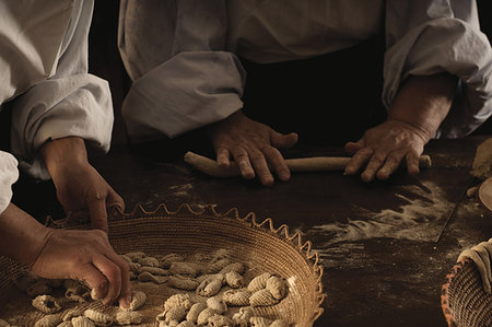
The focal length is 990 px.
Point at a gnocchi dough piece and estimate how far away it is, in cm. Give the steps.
Pixel: (151, 278)
Opposite edges: (138, 276), (166, 280)
Size in the image = √((166 - 138)² + (280 - 276)²) = 28 px
Real size ≈ 4.0 cm
Distance = focal length × real size / size in the image = 990 × 4.0 / 28 = 141.4 cm
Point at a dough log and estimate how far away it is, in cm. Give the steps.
Pixel: (291, 164)
Opposite edges: (190, 164), (429, 162)
Size in the image = √((429 - 190)² + (164 - 162)²) = 239 px
Real size ≈ 39.4 cm
Distance = focal length × real size / size in the image = 990 × 39.4 / 239 = 163.2 cm
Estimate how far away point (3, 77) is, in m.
1.35
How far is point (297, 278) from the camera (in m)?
1.31
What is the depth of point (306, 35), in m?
1.78
